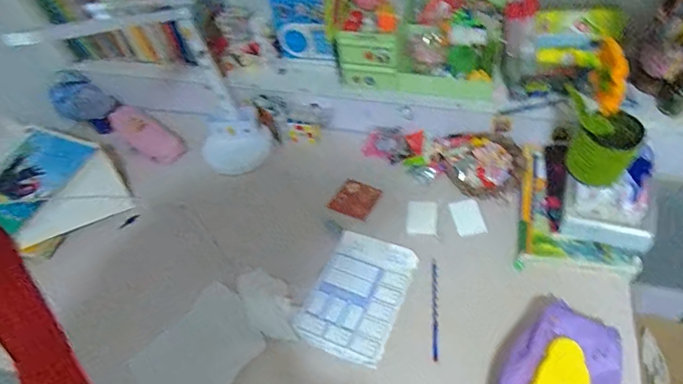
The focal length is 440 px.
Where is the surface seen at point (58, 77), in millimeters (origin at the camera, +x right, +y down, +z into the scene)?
(-600, -246, 1046)

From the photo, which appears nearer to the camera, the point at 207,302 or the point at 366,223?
the point at 207,302

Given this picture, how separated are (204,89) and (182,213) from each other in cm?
29.1

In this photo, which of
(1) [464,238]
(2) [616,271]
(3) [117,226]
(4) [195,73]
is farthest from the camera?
(4) [195,73]

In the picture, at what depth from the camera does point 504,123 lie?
2.691 ft

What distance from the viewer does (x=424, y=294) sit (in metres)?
0.698

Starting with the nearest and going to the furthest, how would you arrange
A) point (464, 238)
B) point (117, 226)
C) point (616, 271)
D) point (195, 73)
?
point (616, 271) → point (464, 238) → point (117, 226) → point (195, 73)

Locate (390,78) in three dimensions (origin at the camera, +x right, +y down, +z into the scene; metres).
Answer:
(0.095, -0.210, 0.824)

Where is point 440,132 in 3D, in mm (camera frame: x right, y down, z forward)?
(199, -118, 866)

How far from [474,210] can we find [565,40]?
329mm

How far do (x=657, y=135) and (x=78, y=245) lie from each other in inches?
42.13

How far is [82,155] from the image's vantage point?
922mm

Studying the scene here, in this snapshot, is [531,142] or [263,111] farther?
[263,111]

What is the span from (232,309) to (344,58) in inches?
18.33

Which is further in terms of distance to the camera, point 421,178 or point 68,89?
point 68,89

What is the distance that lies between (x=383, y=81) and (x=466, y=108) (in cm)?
16.3

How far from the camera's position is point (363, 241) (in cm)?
77.0

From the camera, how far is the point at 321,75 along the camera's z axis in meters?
0.891

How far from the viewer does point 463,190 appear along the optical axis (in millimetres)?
804

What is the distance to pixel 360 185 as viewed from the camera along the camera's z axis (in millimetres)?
863

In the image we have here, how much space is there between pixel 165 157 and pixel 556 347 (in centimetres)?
84.5

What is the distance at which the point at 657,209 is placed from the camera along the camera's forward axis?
79.1 centimetres

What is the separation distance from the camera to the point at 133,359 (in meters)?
0.671
